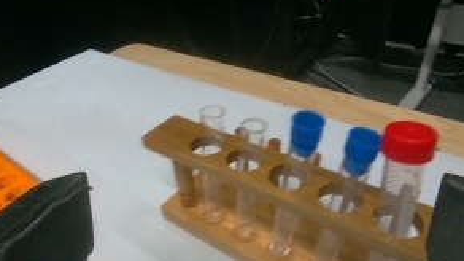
The blue cap near x=307, y=120 is approximately 1.3 centimetres in width.
The true length of the blue cap near x=307, y=120, not its pixel size, is 2.2 centimetres.
Of the two, the blue cap near x=307, y=120 and the red cap near x=410, y=137, the farther is the blue cap.
Measured from the camera, the graduated tube near x=253, y=124 is 19.9 centimetres away.
